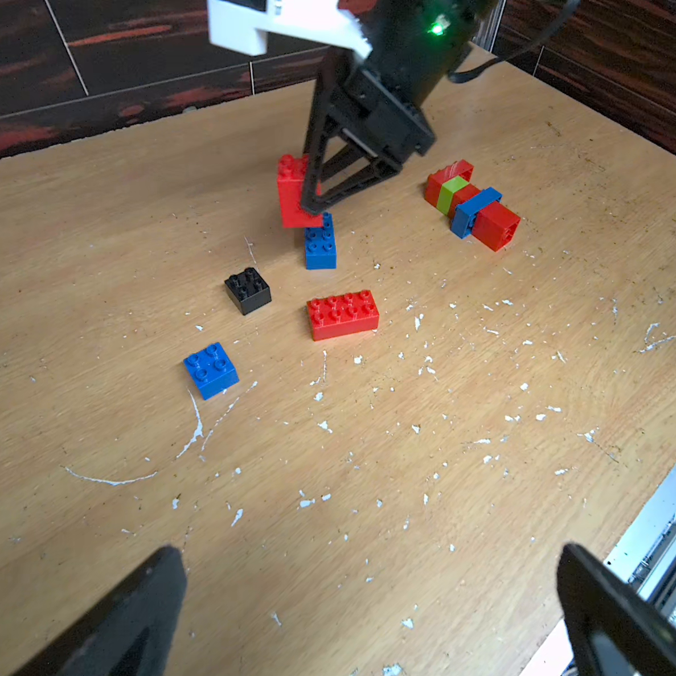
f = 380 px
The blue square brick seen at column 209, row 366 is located 25.2 centimeters from the end effector's fingertips.
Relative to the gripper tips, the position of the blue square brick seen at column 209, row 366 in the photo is higher.
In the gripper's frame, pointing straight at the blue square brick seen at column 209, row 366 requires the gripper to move down.
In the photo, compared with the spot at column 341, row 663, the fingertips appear higher.
